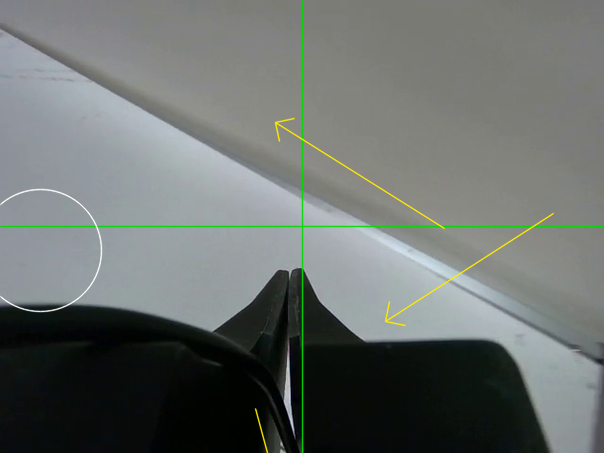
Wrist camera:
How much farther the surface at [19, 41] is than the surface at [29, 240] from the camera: 13.8cm.
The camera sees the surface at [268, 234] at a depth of 51.1cm.
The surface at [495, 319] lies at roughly 50.1cm from the camera.
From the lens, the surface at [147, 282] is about 45.8cm away.
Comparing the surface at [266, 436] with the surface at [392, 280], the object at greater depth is the surface at [392, 280].
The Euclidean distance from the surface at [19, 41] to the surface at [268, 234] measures 52.4cm.
